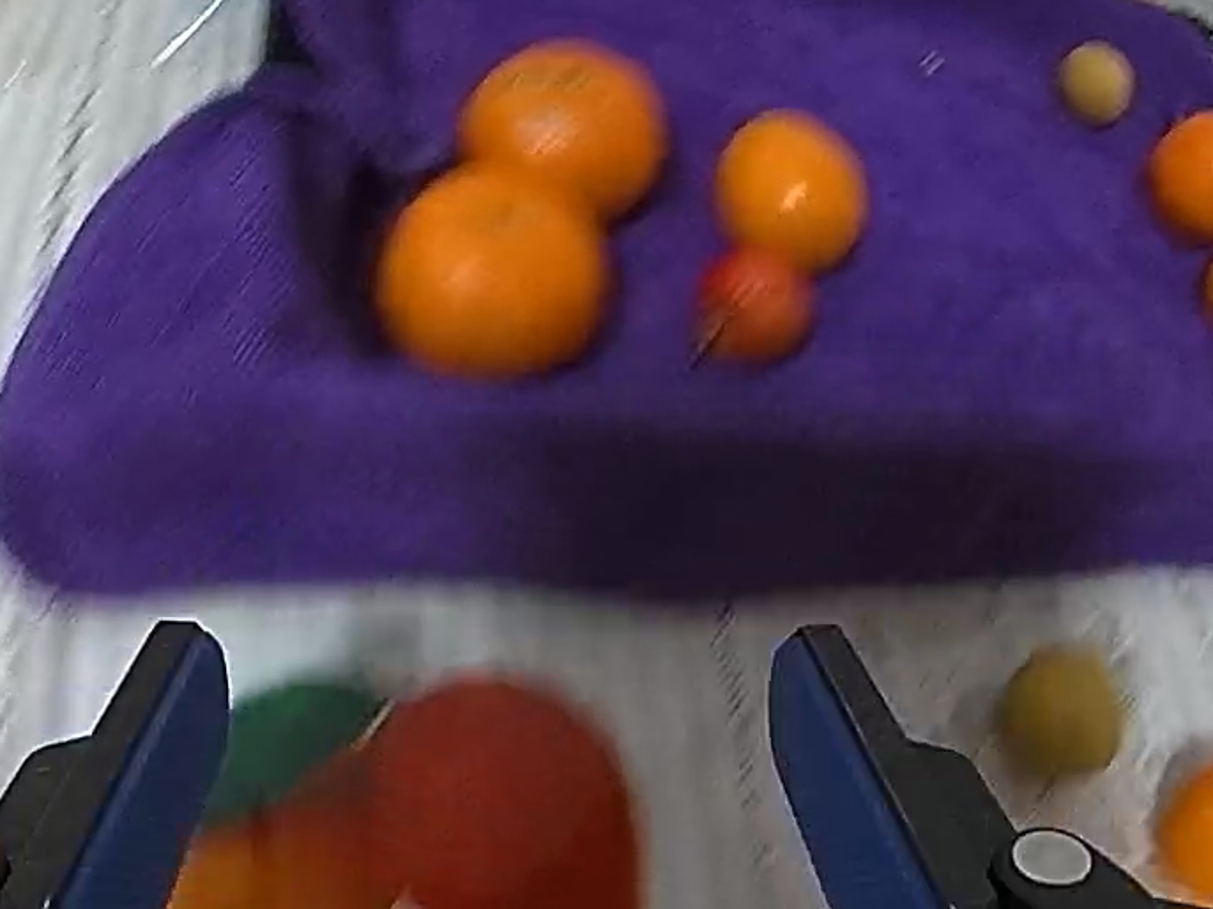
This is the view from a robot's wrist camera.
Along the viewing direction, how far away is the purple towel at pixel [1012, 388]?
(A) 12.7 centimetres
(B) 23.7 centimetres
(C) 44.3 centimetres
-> (B) 23.7 centimetres
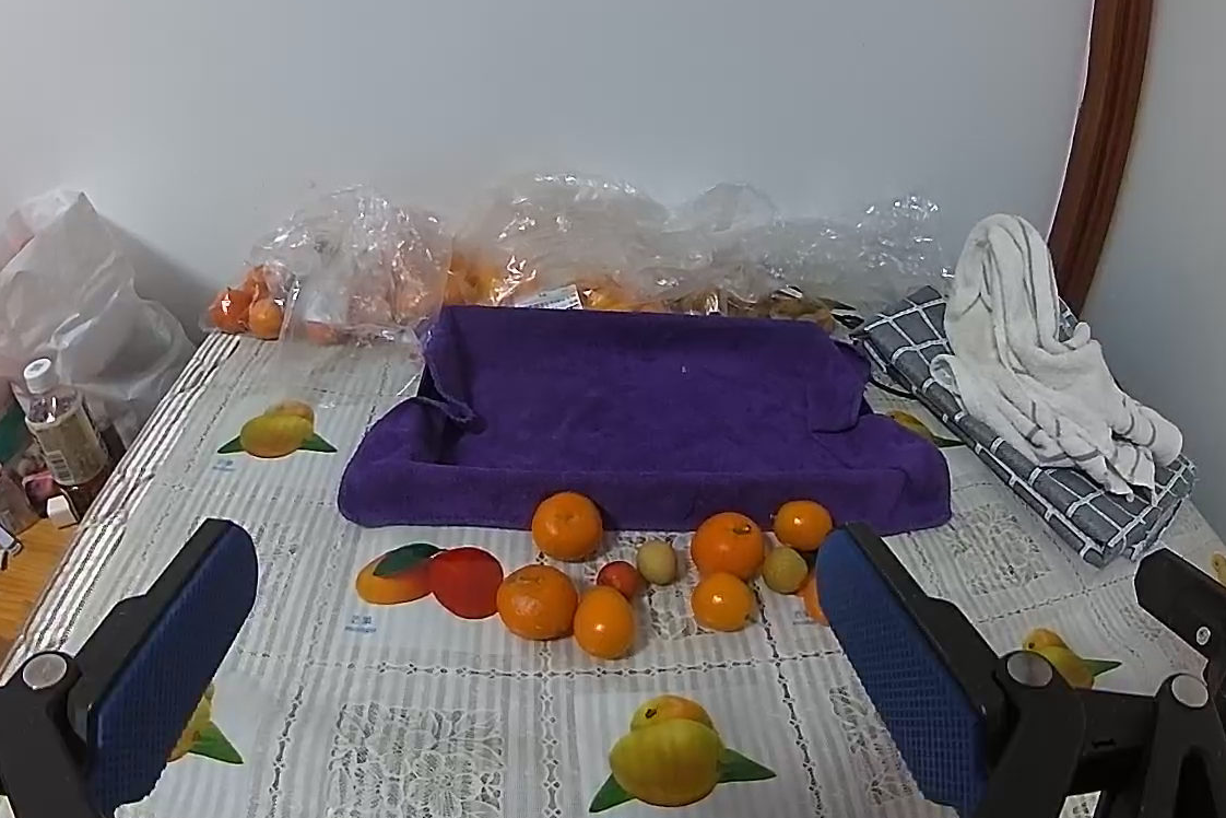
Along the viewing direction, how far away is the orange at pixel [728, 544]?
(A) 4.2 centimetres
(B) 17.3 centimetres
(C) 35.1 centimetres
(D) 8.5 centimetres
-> (C) 35.1 centimetres
